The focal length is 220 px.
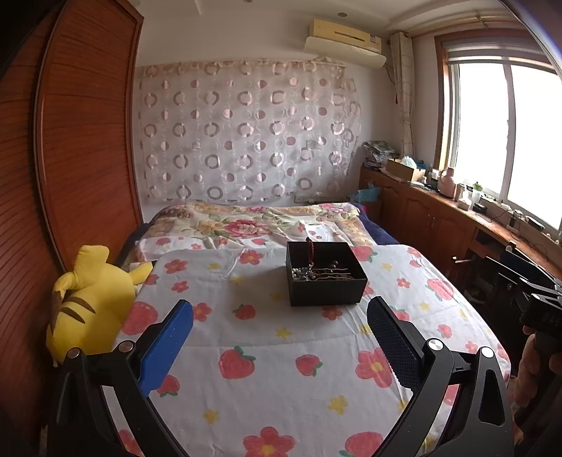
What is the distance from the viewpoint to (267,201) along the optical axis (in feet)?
7.36

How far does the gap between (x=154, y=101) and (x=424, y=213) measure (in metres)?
2.59

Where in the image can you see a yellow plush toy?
[88, 302]

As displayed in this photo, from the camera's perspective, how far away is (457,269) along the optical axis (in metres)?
0.86

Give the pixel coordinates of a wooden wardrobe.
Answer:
(77, 141)

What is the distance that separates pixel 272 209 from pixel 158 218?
0.78 meters

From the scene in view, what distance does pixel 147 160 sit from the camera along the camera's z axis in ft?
5.82

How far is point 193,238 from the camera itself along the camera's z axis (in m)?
1.05

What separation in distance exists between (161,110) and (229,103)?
68.0 centimetres

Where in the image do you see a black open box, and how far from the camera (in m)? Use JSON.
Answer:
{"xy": [325, 292], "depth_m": 0.338}

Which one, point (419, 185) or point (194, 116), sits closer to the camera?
point (419, 185)

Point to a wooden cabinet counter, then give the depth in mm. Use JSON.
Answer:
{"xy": [457, 211], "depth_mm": 1082}

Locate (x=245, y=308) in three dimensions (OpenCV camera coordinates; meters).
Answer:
(-0.059, 0.115, 0.345)

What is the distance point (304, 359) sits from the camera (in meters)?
0.26

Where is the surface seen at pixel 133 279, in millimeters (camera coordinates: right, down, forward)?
(-498, 136, 598)

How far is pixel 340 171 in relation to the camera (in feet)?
7.15

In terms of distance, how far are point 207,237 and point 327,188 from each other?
1.56 m

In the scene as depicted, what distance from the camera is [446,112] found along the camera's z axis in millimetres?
1300

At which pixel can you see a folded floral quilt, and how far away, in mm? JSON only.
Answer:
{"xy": [253, 227], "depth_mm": 1239}

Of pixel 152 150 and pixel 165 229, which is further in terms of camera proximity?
pixel 152 150

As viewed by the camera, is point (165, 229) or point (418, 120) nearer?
point (165, 229)

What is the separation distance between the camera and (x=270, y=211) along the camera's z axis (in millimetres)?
1463
